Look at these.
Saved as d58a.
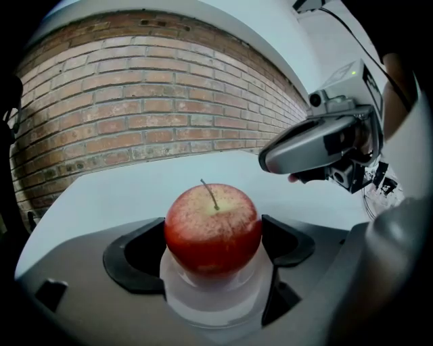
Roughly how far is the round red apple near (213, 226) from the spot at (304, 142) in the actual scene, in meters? 0.095
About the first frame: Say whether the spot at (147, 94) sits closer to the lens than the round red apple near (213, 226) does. no
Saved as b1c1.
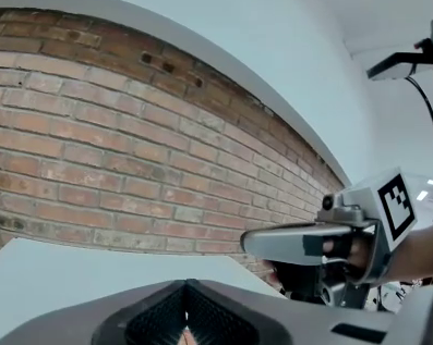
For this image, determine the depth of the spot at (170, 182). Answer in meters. 0.518
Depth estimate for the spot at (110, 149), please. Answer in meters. 0.409
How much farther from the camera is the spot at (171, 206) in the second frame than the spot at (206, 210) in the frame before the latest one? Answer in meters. 0.448
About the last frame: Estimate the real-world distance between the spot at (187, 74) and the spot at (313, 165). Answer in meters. 0.979
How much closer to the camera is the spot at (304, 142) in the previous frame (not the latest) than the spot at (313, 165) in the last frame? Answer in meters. 1.033
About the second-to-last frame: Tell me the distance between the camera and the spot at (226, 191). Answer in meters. 0.094
